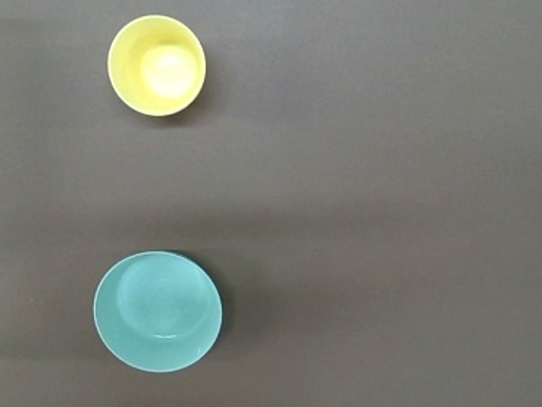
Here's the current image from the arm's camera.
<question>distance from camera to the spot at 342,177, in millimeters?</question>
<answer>That's 555 millimeters.</answer>
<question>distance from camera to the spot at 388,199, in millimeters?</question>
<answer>That's 562 millimeters.</answer>
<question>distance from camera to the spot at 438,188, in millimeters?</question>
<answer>That's 562 millimeters.</answer>
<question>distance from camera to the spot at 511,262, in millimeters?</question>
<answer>That's 582 millimeters.</answer>
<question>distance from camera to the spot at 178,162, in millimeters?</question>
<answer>That's 546 millimeters.</answer>
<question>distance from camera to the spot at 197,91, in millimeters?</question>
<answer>That's 497 millimeters.</answer>
